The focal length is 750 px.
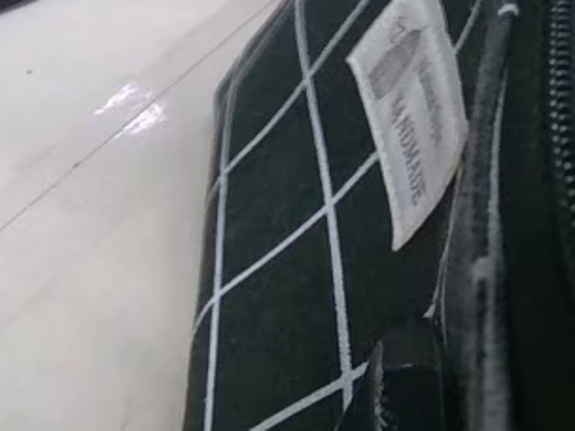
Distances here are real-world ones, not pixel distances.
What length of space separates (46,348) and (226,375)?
2.43 inches

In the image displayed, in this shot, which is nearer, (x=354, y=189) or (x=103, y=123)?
(x=354, y=189)

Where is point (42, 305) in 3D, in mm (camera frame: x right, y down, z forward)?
(-65, 25, 209)

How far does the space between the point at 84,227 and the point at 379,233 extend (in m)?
0.12

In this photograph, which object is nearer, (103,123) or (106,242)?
(106,242)

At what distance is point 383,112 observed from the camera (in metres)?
0.14

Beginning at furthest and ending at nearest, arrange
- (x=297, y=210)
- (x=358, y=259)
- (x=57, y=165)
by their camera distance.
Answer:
(x=57, y=165)
(x=297, y=210)
(x=358, y=259)

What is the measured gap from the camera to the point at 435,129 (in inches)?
4.90

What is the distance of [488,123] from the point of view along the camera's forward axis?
8.6 cm

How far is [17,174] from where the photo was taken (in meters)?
0.27

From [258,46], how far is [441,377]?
175 mm

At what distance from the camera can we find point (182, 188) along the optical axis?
227 millimetres

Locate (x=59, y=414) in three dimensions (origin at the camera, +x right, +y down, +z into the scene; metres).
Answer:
(-0.052, 0.046, 0.175)

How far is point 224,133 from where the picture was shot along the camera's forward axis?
22.4 cm

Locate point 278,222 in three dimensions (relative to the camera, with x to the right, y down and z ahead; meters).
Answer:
(-0.002, 0.002, 0.170)

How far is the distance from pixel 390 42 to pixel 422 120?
0.03 metres

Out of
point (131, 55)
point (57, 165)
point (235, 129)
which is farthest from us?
point (131, 55)

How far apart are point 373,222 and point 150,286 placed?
0.270 feet

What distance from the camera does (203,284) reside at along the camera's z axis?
0.618ft

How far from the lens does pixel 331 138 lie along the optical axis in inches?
6.42

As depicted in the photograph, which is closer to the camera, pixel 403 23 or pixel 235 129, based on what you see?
pixel 403 23

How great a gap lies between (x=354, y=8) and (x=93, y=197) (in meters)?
0.11

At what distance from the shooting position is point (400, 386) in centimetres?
6.9
